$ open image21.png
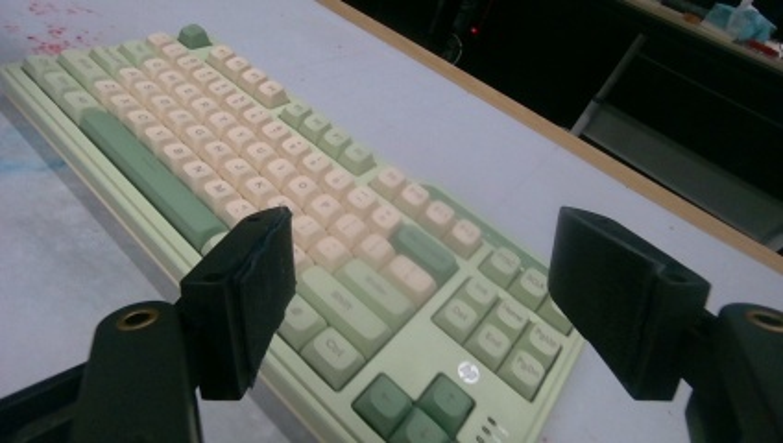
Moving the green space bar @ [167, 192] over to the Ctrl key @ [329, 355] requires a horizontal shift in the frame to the right.
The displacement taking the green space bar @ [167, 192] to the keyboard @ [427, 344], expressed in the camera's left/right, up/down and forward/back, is 0.13 m right, 0.07 m down and 0.02 m back.
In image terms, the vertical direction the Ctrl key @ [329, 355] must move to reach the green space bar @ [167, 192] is up.
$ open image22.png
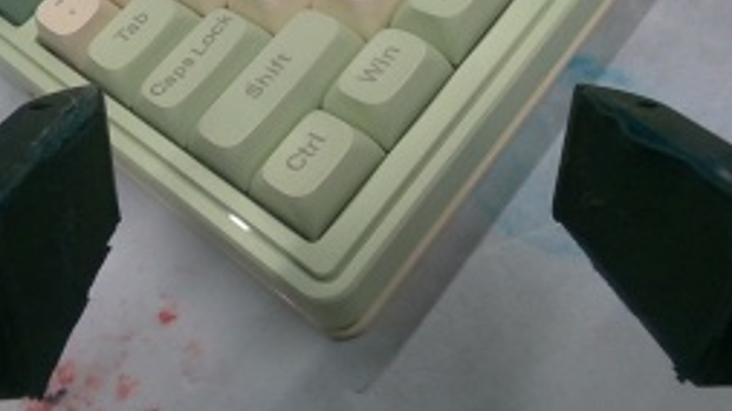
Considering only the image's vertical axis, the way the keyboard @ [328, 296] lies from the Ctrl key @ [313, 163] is down.
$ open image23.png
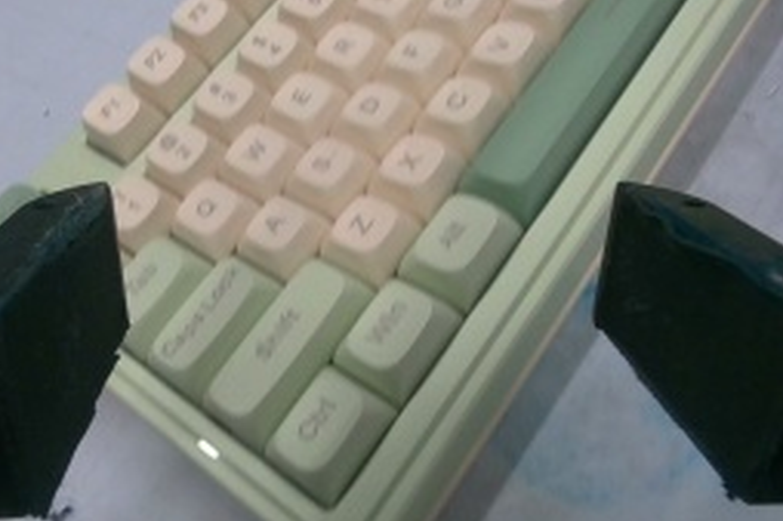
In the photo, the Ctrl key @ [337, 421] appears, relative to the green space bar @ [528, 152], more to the left.
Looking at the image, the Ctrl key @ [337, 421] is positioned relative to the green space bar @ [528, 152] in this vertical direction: down.
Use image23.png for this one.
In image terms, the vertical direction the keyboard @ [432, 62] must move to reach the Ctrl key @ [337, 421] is down.
